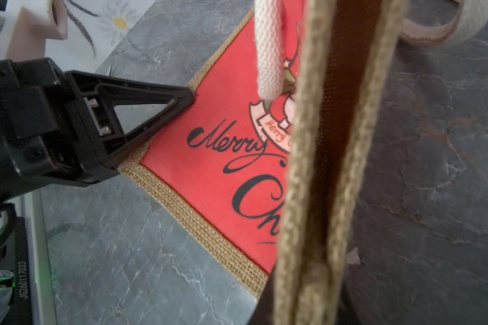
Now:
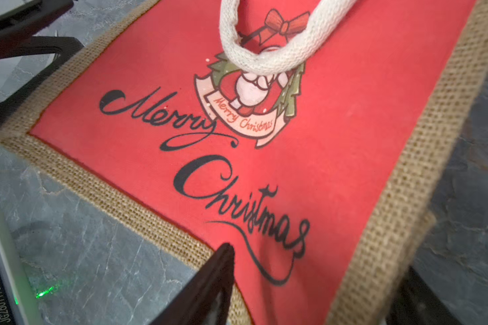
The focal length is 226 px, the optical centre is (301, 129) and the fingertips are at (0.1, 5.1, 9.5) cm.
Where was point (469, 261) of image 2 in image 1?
[422, 217]
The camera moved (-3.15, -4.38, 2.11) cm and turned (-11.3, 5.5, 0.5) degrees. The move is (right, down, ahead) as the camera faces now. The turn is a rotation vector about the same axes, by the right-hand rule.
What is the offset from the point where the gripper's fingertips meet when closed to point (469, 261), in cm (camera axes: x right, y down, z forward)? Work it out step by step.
Same point in image 1: (422, 217)
Lens distortion: small
Without the rotation = (422, 217) rotated by (11.3, -5.5, -0.5) degrees = (390, 165)
Parallax in y = 165 - 261 = -96 px
Pixels from centre = 165 - 129 = 36 px
Depth = (focal length * move down - pixels from centre * move ahead) / parallax = (226 * (-4.38) - 36 * 2.11) / (-96) = (-989.88 - 75.96) / (-96) = -1065.84 / (-96) = 11.1 cm
Right of the camera ≈ 8.3 cm
Down from the camera ≈ 6.1 cm
Offset = (right, down, depth) - fingertips = (8.3, 6.1, 11.1) - (0.1, 5.1, 9.5) = (8.2, 1.0, 1.6) cm
Between the fingers? no
